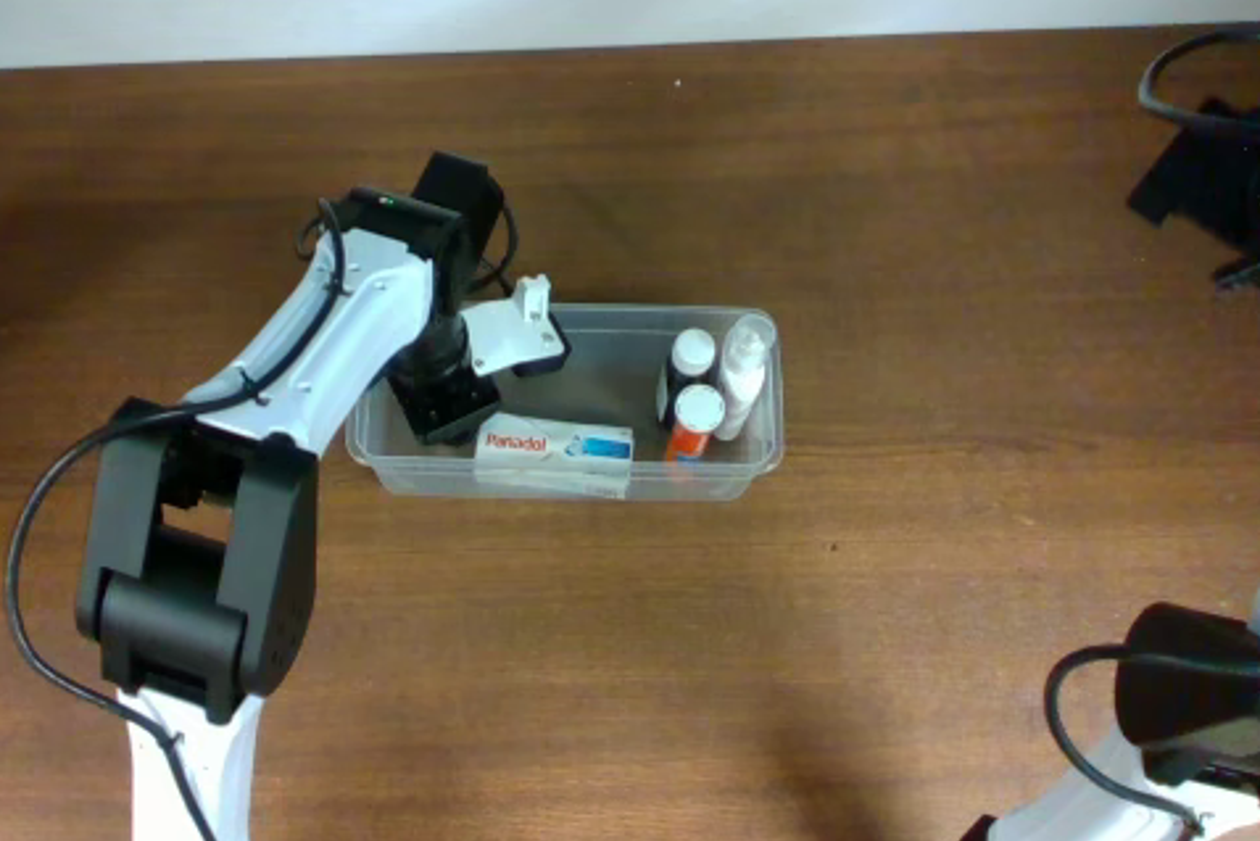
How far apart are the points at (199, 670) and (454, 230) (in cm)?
28.7
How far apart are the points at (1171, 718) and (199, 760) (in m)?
0.433
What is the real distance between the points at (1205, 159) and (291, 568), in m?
0.504
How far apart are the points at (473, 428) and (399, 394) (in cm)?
8.3
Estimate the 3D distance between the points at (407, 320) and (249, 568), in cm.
19.0
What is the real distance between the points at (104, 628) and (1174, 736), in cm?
45.6
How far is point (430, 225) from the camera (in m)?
0.680
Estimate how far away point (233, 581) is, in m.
0.525
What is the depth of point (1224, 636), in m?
0.459
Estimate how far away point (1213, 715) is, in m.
0.453
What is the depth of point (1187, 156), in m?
0.624
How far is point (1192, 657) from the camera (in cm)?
47.9
